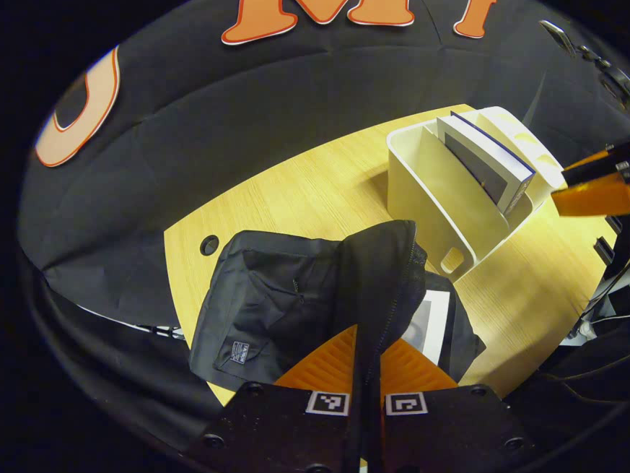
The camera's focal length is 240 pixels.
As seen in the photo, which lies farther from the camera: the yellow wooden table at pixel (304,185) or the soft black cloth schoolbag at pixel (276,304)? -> the yellow wooden table
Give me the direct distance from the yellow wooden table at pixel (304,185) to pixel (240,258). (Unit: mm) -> ~254 mm
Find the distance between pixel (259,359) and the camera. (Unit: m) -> ~0.292 m
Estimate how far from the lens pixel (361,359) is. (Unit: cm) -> ~9.8 cm
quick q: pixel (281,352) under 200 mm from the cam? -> no
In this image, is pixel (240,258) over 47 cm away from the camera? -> no
